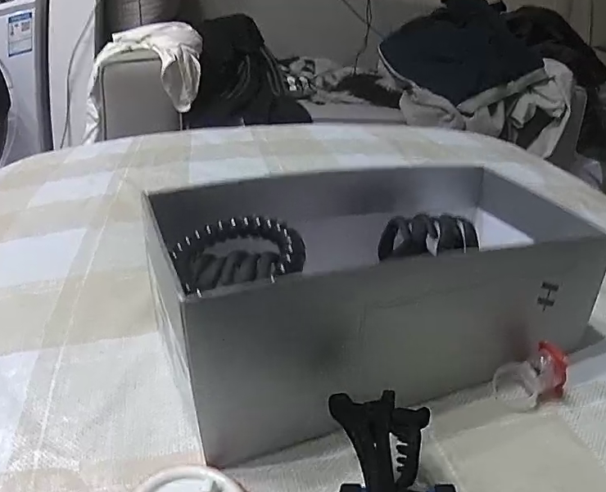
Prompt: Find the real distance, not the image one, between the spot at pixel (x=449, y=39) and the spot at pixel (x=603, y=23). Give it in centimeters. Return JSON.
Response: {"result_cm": 125.9}

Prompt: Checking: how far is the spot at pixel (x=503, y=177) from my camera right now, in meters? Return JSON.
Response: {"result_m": 0.260}

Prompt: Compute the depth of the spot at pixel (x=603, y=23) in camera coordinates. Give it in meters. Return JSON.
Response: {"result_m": 1.945}

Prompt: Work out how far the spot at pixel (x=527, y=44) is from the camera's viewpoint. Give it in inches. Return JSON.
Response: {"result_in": 53.3}

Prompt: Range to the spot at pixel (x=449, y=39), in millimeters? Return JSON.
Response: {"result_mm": 1324}

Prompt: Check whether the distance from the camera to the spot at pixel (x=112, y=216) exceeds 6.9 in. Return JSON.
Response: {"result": true}

